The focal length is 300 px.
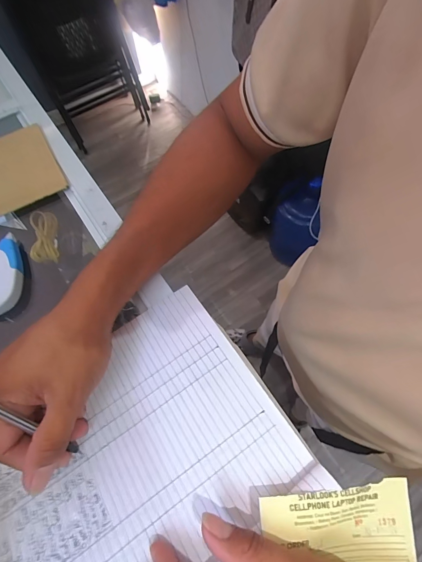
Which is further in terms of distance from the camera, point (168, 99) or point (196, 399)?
point (168, 99)

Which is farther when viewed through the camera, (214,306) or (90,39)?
(90,39)

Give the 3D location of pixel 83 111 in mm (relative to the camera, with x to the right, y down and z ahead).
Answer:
(-737, -983, 1755)

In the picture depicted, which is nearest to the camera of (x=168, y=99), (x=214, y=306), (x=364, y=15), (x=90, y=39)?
(x=364, y=15)

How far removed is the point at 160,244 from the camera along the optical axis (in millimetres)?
285

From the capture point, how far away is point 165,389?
0.26m

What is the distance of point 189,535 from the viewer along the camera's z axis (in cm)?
21.1

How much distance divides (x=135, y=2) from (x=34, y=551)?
5.960 ft

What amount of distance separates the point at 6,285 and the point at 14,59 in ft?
5.56

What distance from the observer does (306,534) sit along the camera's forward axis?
196 mm

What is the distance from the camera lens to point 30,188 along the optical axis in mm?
366

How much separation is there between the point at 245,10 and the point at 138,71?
1.17 metres

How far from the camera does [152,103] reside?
2017mm

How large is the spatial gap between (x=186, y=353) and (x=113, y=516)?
0.13 meters

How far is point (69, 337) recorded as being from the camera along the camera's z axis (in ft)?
0.73

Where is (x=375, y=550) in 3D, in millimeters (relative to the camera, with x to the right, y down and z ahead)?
(111, 181, 204)

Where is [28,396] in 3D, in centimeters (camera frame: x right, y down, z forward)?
(-12.5, 7.9, 20.8)

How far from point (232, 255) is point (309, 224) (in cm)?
45.6

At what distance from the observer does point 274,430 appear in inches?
9.22

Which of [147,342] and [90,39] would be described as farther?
[90,39]

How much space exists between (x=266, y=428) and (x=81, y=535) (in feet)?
0.50

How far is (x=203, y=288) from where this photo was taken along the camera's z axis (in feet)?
4.79

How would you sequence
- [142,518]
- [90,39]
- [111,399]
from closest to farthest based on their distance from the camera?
1. [142,518]
2. [111,399]
3. [90,39]
